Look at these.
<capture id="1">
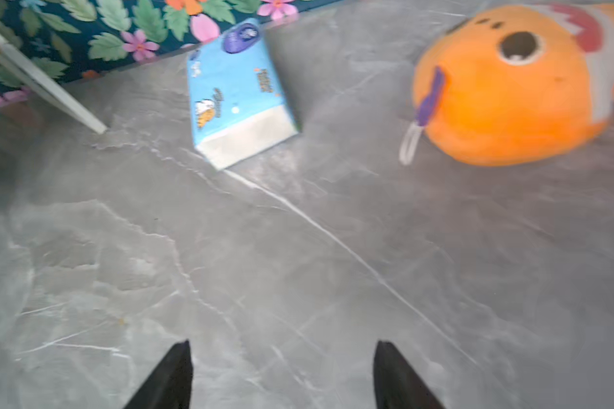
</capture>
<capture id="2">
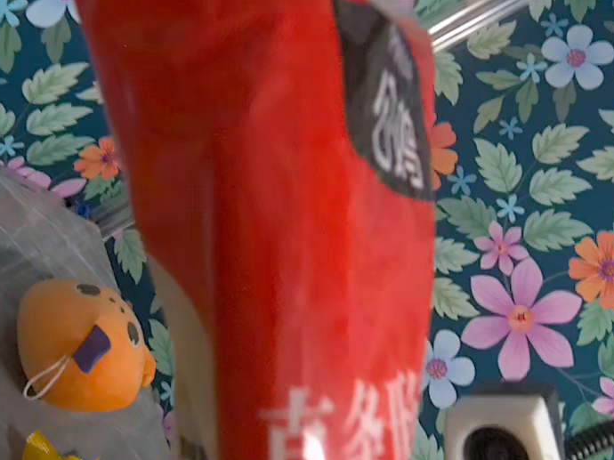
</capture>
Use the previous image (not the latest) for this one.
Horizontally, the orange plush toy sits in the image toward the right.
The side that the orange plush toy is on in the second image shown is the left.
